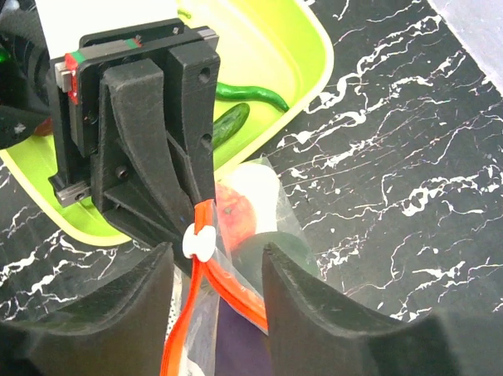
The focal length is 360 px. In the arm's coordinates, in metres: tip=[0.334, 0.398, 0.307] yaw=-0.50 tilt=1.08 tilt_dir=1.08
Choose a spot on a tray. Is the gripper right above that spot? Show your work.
Tray: at (275, 49)
Where the gripper would land: (205, 250)
Gap right in the image ≈ 0.080 m
Gap up in the image ≈ 0.279 m
Image right, in the arm's axes = (cos(yaw), sin(yaw)) = (cos(-0.50), sin(-0.50)) = (0.878, -0.479)
Image up, in the arm's axes = (-sin(yaw), cos(yaw)) = (0.479, 0.878)
Move = gap right × image right + gap up × image up = 0.080 × (0.878, -0.479) + 0.279 × (0.479, 0.878) = (0.204, 0.207) m
Target = tip + move = (0.334, 0.398) + (0.204, 0.207) = (0.538, 0.605) m
Distance to move = √(0.204² + 0.207²) = 0.291 m
Lined up (within 0.02 m)? 0.291 ≥ 0.02, so no
